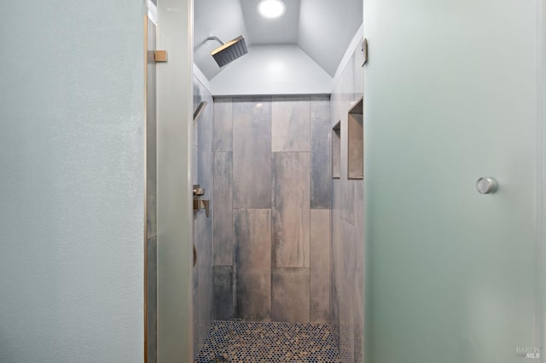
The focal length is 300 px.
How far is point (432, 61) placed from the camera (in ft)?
1.96

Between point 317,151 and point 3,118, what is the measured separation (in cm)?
190

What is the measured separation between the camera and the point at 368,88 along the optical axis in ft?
3.41

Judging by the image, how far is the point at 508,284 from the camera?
1.32 ft

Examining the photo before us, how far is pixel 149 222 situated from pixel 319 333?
187 cm

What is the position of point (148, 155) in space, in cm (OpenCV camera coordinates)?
(-40, -8, 94)

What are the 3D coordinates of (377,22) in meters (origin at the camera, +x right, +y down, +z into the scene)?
(0.33, -0.50, 0.94)

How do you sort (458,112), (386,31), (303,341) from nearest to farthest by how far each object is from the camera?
(458,112)
(386,31)
(303,341)

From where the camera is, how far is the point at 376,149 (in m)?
0.96

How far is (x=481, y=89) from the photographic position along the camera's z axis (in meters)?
0.45

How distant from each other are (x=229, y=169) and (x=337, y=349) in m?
1.56

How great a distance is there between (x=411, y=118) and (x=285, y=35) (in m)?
1.78

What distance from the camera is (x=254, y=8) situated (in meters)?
1.87

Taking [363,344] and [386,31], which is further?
[363,344]

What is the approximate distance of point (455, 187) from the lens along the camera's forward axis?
525mm

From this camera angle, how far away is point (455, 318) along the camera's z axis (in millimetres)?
524

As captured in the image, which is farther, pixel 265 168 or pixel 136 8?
pixel 265 168

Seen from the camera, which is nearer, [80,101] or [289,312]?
[80,101]

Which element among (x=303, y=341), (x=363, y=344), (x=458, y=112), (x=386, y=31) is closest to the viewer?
(x=458, y=112)

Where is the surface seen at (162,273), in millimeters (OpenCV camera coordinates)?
(-368, 308, 984)

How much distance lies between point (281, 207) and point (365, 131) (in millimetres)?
1458

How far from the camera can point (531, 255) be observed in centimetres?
37

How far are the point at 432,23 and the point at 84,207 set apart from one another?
42.0 inches
